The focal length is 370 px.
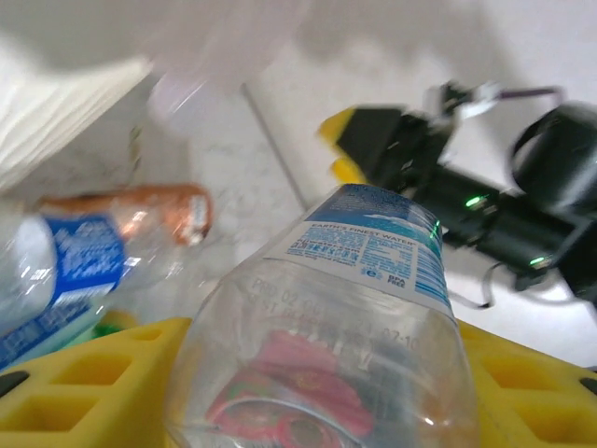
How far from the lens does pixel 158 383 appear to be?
2.58 inches

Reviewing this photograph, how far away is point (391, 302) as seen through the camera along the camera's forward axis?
0.073 meters

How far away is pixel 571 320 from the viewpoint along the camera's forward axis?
0.611 m

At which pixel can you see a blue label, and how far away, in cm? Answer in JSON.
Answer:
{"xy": [368, 247], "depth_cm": 8.6}

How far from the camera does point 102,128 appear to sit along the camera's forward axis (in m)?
0.412

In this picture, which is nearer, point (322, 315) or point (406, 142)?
point (322, 315)

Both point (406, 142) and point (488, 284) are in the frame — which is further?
point (488, 284)

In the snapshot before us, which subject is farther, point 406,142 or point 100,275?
point 406,142

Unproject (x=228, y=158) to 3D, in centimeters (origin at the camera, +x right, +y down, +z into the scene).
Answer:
(-11.2, -10.4, 59.2)

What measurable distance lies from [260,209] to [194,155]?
0.141 metres

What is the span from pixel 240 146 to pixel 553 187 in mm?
498

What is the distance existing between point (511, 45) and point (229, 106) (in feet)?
1.551

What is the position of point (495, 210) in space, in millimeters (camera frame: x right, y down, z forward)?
(147, -9, 269)

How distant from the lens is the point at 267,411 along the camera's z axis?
0.200 ft

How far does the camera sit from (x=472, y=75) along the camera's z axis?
0.596 meters

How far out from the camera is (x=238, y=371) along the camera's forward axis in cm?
6.6

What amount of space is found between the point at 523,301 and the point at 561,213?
0.476 m

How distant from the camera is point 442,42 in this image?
0.606 metres
